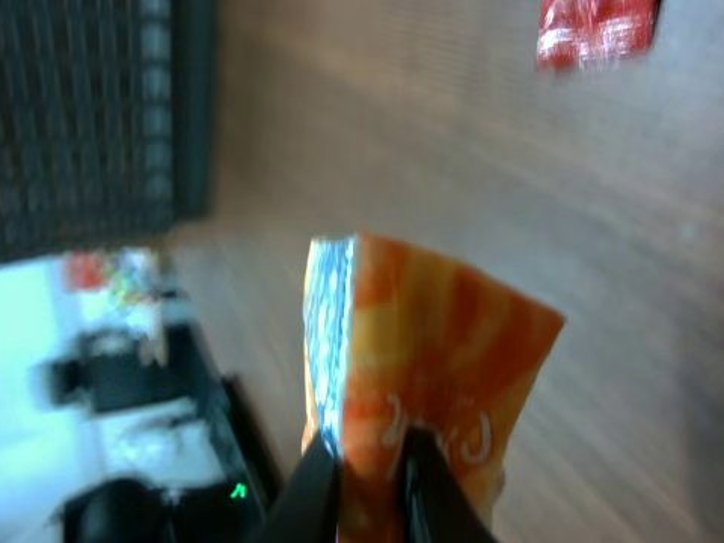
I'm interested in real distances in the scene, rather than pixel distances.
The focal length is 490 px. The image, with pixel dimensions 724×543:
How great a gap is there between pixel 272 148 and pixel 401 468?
320 mm

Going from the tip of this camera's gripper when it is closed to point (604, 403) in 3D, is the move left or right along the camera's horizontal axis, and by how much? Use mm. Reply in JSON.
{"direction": "right", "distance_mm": 72}

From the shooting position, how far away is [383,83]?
9.04 inches

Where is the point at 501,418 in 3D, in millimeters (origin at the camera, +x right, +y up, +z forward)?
(26, -27, 89)

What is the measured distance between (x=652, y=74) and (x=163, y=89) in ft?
1.443

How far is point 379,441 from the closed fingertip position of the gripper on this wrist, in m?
0.018

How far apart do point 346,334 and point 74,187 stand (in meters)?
0.480

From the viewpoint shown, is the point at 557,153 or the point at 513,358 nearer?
the point at 513,358

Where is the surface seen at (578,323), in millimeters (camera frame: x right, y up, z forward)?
(69, -16, 152)

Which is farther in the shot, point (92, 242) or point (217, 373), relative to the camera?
point (217, 373)

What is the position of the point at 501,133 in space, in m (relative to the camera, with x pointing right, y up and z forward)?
(0.049, 0.048, 0.170)

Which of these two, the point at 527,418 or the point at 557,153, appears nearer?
the point at 557,153

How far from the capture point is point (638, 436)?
13.9 centimetres

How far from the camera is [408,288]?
0.081 metres

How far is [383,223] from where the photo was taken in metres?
0.246

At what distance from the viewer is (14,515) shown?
2.566 metres

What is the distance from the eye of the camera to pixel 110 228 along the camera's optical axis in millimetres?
514

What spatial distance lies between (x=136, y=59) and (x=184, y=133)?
8.2 centimetres

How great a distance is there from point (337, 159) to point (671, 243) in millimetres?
190

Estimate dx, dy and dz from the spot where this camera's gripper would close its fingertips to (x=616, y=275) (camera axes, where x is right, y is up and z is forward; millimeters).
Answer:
(71, 34, 44)

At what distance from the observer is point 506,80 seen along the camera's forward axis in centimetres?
16.6

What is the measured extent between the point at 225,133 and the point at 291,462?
12.06 inches

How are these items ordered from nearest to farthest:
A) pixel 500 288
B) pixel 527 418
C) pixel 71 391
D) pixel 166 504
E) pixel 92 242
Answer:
pixel 500 288
pixel 527 418
pixel 166 504
pixel 92 242
pixel 71 391

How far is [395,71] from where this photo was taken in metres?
0.220

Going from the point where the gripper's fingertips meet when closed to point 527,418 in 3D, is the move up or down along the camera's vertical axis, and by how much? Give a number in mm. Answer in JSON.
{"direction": "down", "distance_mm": 19}

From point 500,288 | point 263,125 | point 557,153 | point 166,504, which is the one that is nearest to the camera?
point 500,288

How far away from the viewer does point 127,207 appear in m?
0.509
